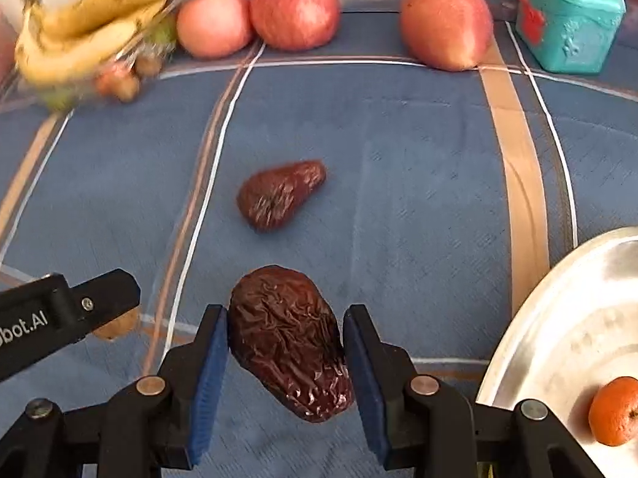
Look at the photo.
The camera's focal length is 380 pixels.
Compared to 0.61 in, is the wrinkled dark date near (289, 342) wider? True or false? true
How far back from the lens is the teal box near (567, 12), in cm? 19.0 cm
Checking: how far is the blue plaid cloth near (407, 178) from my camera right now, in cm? 22.0 cm
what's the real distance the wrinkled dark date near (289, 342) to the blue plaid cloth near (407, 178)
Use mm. 142 mm
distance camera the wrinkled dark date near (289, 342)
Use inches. 4.6 in
